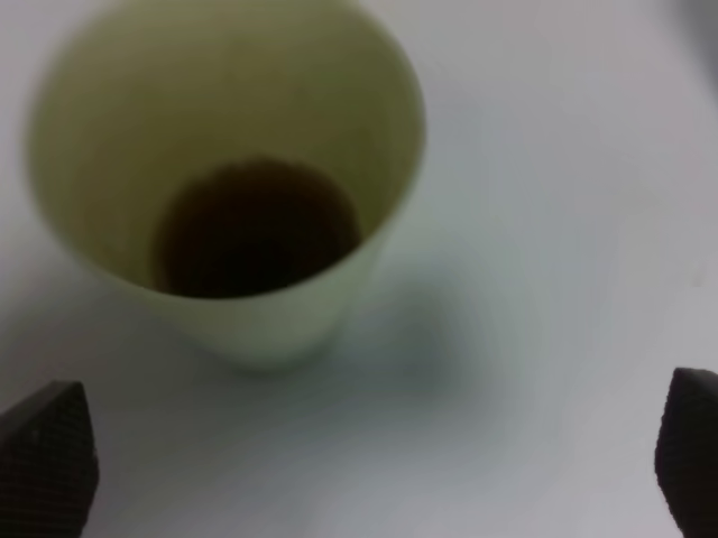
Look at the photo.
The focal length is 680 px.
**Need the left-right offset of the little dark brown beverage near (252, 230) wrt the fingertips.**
My estimate is 3 centimeters to the left.

